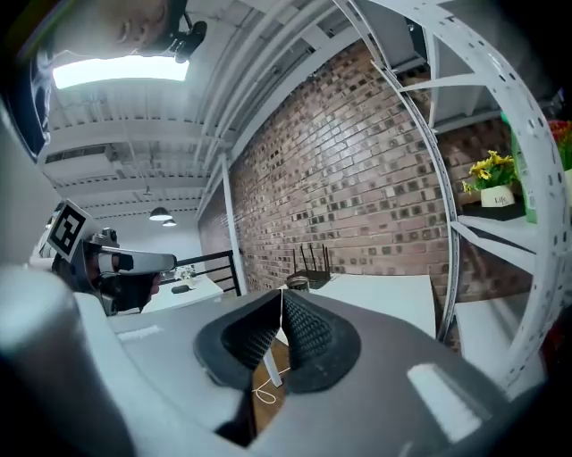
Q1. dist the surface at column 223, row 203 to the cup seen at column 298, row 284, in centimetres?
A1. roughly 242.4 cm

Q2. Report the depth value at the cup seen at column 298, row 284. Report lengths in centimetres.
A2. Estimated at 44.4 cm.

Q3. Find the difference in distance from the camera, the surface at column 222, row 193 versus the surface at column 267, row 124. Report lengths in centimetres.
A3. 125.2 cm, approximately.

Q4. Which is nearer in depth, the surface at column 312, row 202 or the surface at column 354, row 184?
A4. The closer one is the surface at column 354, row 184.

